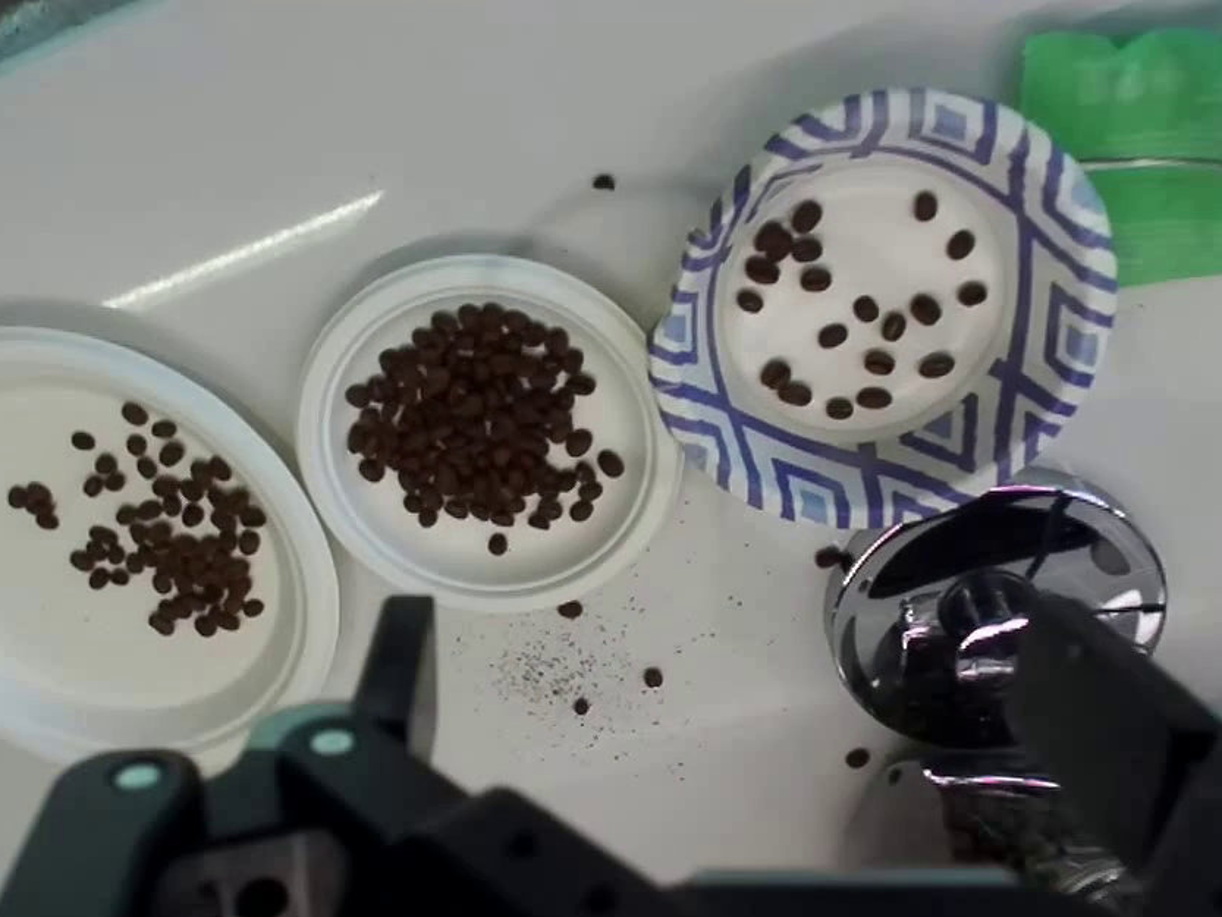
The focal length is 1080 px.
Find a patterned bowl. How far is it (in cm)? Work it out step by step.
Location: (1058, 280)
Edges: (734, 179), (1039, 452)
Apparent size = √((1039 − 734)² + (452 − 179)²) = 409 px
Real size ≈ 14.2 cm
Depth = focal length × real size / apparent size = 1080 × 14.2 / 409 = 37.5 cm
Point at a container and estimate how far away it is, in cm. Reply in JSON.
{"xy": [1015, 831], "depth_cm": 39.8}
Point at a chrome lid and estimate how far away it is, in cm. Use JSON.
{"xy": [1102, 534], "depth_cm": 41.1}
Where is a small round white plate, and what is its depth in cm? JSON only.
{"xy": [487, 577], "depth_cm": 45.4}
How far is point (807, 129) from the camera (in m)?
0.329
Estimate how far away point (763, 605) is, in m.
0.453
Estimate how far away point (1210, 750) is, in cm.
11.6
